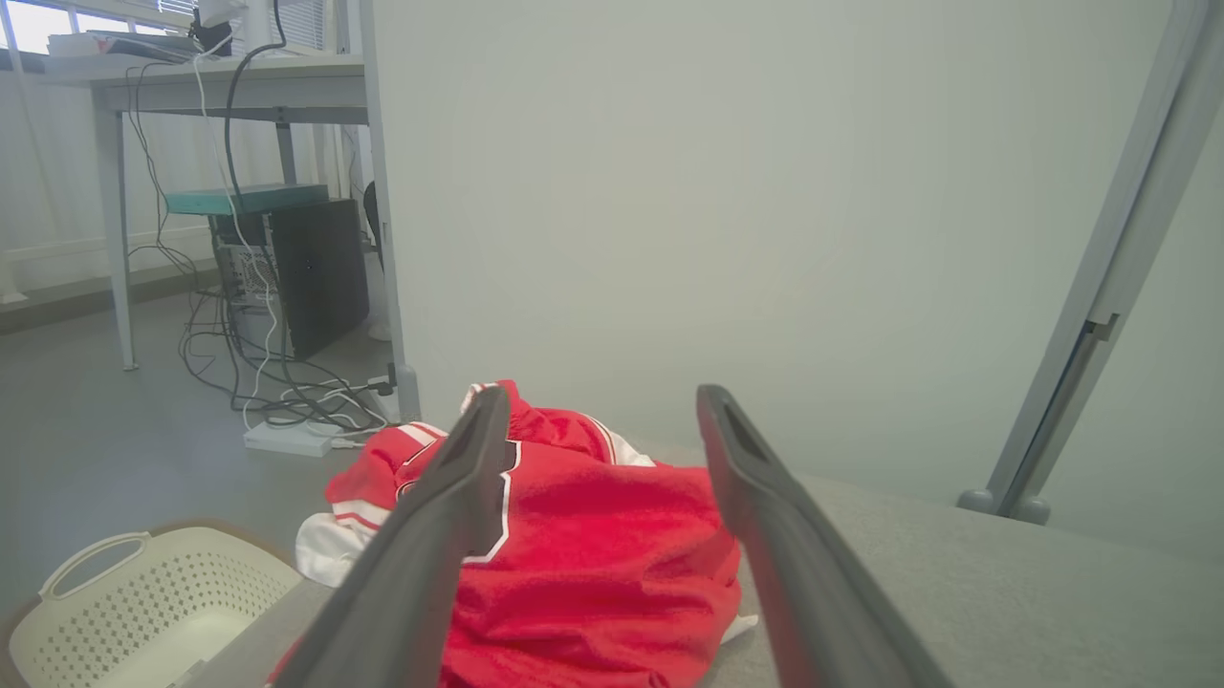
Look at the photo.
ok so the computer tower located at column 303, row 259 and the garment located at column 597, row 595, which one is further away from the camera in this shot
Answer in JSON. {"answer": "computer tower"}
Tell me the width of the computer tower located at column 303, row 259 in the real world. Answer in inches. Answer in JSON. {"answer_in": 19.1}
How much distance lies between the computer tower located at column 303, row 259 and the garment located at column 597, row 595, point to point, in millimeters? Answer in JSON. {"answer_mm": 1622}
